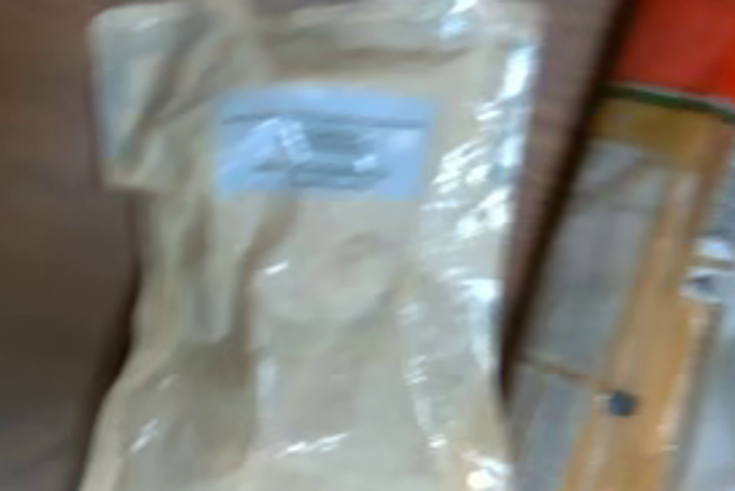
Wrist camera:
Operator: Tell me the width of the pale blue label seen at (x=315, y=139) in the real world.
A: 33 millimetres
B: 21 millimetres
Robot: A
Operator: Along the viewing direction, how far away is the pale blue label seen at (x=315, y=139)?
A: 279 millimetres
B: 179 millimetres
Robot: A
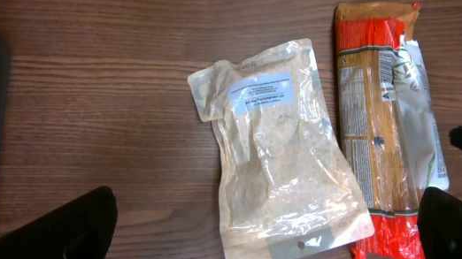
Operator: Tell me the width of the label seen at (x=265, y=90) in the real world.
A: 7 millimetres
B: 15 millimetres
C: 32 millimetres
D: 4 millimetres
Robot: C
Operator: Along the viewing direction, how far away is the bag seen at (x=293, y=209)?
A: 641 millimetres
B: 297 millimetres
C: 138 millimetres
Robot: B
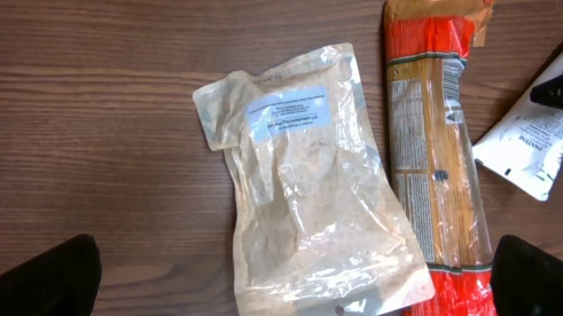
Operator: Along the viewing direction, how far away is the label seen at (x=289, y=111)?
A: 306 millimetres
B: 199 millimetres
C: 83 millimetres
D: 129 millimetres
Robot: A
